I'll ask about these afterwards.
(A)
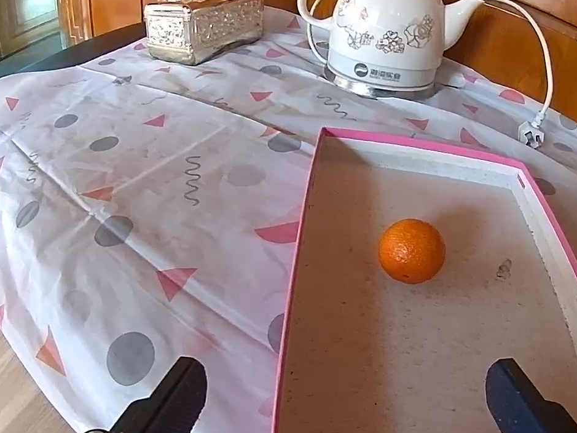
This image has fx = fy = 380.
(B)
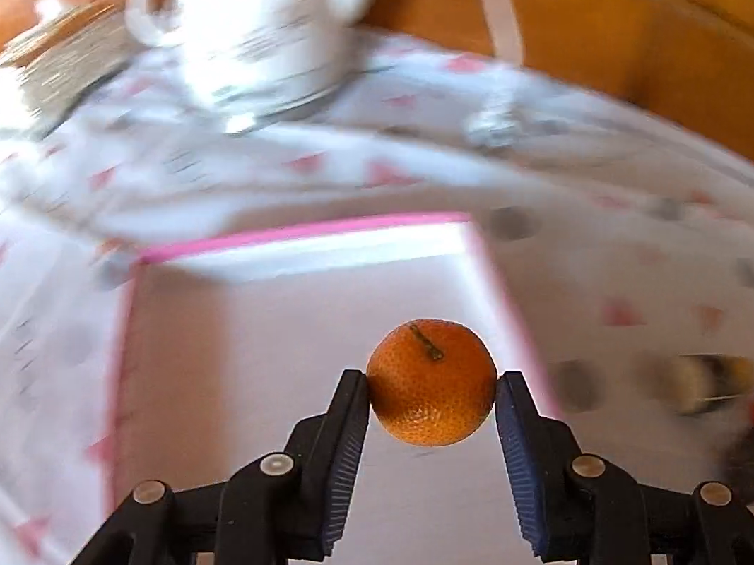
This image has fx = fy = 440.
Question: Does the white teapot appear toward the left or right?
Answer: left

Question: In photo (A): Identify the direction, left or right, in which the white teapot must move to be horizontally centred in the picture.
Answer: left

